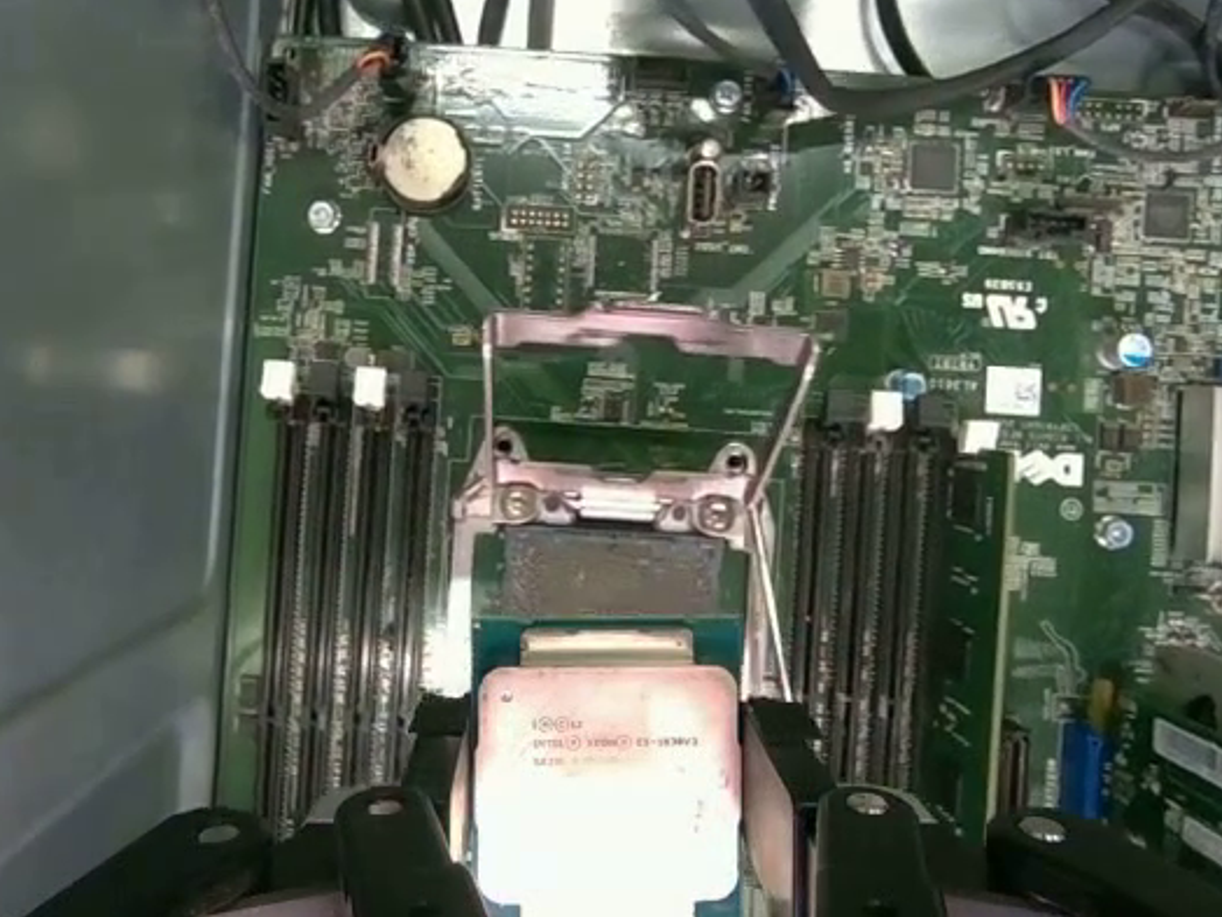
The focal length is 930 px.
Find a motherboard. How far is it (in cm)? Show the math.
Pixel: (1015, 297)
Edges: (241, 438), (1220, 438)
Size in the image = 1220 − 241 = 979 px
Physical size ≈ 23.1 cm
Depth = focal length × physical size / size in the image = 930 × 23.1 / 979 = 21.9 cm
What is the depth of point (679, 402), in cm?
22.3
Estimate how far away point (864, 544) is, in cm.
22.0
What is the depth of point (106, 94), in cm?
14.8
